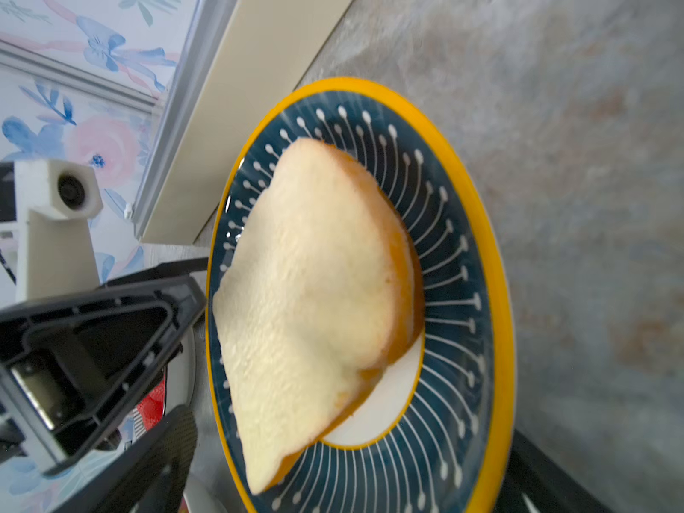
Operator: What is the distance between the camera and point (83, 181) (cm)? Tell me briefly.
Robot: Point (83, 181) sits 17.9 cm from the camera.
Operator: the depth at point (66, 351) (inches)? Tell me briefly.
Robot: The camera is separated from point (66, 351) by 4.8 in.
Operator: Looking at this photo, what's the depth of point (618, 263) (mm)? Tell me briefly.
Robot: The estimated depth of point (618, 263) from the camera is 83 mm.
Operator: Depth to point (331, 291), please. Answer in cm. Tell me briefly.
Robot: Point (331, 291) appears at a camera distance of 10.7 cm.
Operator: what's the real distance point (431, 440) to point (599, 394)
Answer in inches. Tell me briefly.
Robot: The actual distance between point (431, 440) and point (599, 394) is close to 2.0 in.
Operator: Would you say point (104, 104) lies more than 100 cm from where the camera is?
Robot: No.
